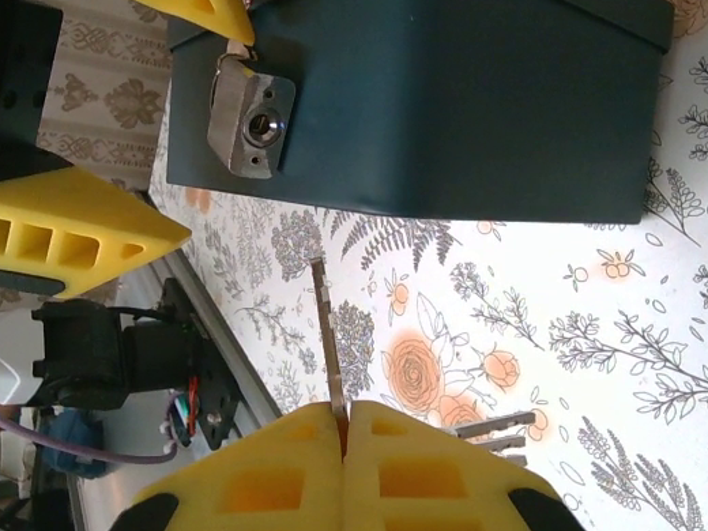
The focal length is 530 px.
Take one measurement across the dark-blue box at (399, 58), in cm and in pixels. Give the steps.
Physical span ≈ 19.1 cm
Edges: (171, 52), (661, 65)
Span in the image = √((661 - 171)² + (65 - 52)²) = 490 px
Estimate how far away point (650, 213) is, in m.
0.190
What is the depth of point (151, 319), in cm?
55.6
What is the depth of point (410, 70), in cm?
12.0
